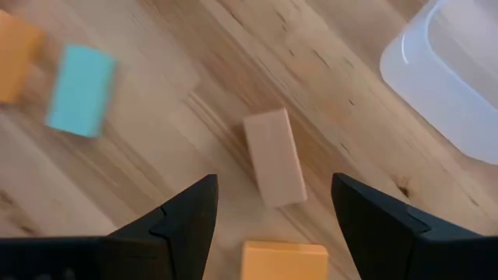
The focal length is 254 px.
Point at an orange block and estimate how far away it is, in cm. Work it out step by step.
Pixel: (285, 261)
Edge pixels: (242, 260), (328, 260)
Apparent size = 328 - 242 = 86 px
True size ≈ 6.4 cm
Depth = focal length × true size / apparent size = 254 × 6.4 / 86 = 18.9 cm
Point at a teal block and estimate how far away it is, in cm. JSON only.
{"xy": [80, 90], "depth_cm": 17.9}
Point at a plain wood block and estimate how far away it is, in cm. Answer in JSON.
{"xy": [274, 158], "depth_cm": 17.1}
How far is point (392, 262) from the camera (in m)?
0.067
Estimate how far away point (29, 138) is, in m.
0.195
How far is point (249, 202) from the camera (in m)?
0.197
